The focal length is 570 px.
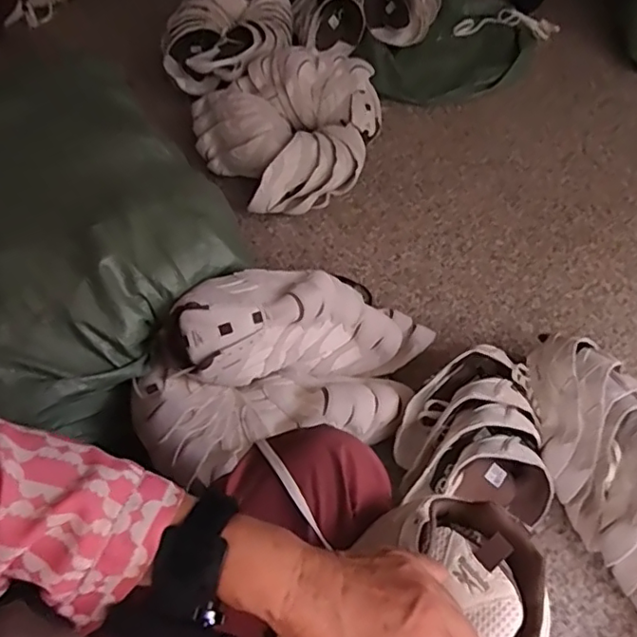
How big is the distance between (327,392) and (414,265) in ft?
1.338

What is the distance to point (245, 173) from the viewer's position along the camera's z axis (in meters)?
1.189

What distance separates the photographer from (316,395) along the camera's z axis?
2.710 ft

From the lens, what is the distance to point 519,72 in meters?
1.392

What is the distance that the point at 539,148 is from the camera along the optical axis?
1.260 m

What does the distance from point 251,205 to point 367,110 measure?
342 mm

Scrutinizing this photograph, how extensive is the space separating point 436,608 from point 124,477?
18.9cm

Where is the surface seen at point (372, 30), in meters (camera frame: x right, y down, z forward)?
(0.141, -0.744, 1.484)

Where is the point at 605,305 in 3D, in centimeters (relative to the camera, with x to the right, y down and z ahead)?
(52.9, -2.5, 102.7)

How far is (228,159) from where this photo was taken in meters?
1.182

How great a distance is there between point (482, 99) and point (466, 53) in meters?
0.169

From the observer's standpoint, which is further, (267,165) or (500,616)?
(267,165)

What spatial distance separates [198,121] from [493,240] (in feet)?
2.176

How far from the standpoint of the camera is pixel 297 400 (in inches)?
32.62

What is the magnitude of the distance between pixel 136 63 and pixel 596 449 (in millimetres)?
1213

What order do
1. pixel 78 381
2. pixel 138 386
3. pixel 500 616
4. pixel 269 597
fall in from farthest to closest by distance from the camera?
pixel 138 386 > pixel 78 381 > pixel 500 616 > pixel 269 597

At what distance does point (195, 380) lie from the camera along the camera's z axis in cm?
81.8

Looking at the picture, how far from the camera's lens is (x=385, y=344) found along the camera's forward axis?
0.954 metres

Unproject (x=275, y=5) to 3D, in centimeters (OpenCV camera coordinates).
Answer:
(-10.3, -76.1, 140.4)

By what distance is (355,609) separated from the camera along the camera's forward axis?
0.992 feet

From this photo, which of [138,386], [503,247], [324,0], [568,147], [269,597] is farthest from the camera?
[324,0]

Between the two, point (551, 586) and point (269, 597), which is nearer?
point (269, 597)

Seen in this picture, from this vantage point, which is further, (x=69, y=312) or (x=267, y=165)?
(x=267, y=165)
